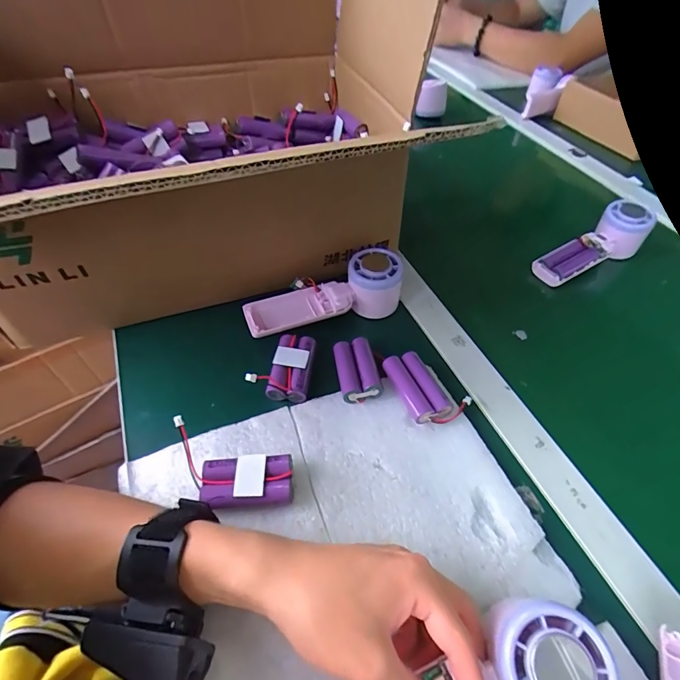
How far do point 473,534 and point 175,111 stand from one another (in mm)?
604

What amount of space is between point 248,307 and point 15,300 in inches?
7.67

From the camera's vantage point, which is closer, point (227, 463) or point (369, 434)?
point (227, 463)

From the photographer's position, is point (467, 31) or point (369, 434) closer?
point (369, 434)

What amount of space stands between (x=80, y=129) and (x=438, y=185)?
26.89 inches

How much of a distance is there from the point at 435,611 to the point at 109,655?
0.607ft

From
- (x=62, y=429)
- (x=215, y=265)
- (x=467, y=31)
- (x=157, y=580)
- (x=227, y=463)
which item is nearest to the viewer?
(x=157, y=580)

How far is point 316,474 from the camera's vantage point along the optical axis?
321 mm

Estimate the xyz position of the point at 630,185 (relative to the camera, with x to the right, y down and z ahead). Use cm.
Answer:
(48.0, -25.6, 68.0)

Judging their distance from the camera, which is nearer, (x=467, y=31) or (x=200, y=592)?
(x=200, y=592)

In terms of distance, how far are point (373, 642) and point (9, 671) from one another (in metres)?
0.331

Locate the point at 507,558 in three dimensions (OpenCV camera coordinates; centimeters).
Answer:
(11.7, 15.2, 28.7)

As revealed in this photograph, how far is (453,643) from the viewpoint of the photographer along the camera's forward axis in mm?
213

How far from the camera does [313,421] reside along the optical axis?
0.352 m

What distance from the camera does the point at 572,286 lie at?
560 millimetres

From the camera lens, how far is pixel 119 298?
1.265 feet

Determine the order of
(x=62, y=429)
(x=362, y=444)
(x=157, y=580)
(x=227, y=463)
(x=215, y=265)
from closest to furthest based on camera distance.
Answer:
1. (x=157, y=580)
2. (x=227, y=463)
3. (x=362, y=444)
4. (x=215, y=265)
5. (x=62, y=429)

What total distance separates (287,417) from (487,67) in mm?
1148

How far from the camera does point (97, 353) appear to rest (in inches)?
25.83

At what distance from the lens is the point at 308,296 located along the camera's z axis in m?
0.435

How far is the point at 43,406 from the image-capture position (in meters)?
0.653

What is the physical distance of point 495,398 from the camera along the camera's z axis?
38.2 cm

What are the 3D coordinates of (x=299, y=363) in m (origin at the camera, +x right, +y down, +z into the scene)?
(-0.038, 0.022, 0.377)
